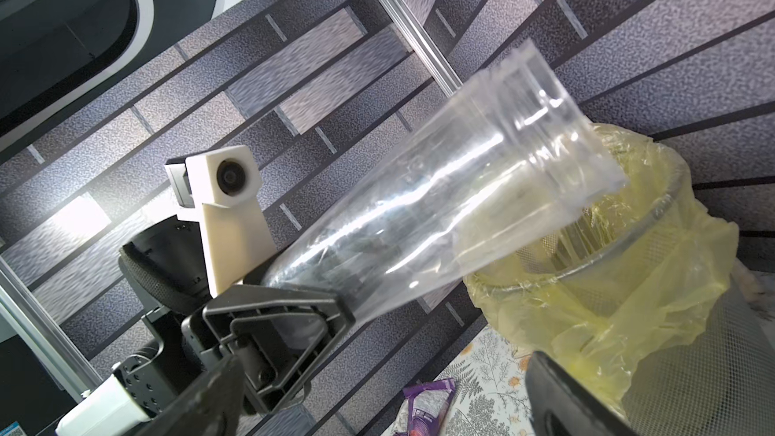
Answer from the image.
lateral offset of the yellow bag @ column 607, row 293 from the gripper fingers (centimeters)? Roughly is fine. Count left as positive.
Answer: -18
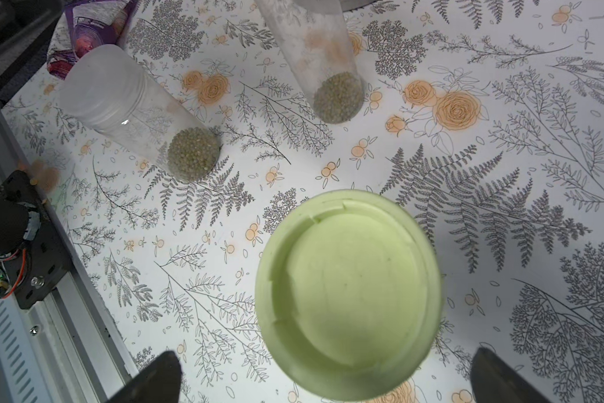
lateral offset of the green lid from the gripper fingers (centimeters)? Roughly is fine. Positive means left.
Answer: -1
